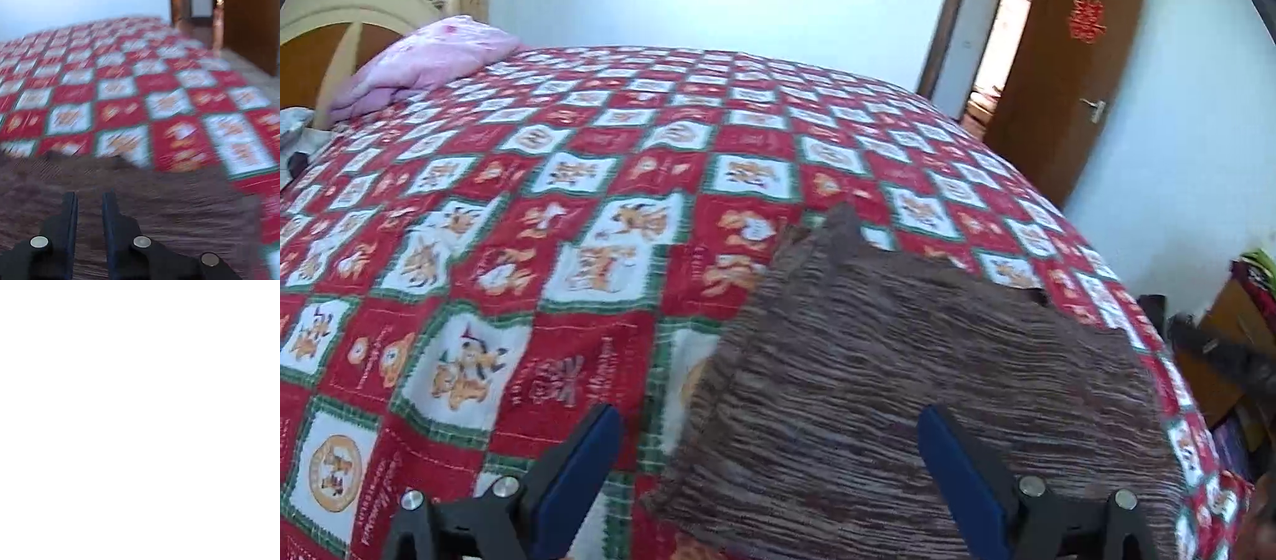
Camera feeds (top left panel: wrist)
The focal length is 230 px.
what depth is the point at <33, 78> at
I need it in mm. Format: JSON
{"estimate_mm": 569}
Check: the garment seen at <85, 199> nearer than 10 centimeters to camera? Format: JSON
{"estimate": false}
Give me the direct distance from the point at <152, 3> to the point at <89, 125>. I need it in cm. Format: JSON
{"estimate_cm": 207.4}
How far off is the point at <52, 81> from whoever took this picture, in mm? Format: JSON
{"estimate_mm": 544}
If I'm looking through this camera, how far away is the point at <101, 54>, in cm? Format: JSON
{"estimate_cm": 68.0}
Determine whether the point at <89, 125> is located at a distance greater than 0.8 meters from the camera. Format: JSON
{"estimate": false}
